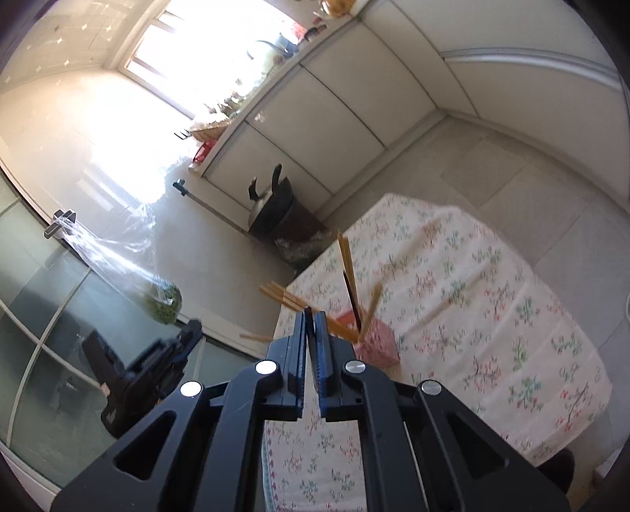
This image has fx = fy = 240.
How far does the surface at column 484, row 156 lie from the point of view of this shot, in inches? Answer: ~28.3 inches.
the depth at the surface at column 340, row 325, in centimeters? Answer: ~37.6 centimeters.
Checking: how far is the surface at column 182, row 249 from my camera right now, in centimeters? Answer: ~83.8 centimeters.
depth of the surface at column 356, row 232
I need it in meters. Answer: ~0.631 meters.
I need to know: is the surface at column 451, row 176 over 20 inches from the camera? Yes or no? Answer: Yes.
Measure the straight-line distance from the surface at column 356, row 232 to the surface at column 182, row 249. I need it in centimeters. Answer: ~64.5 centimeters.
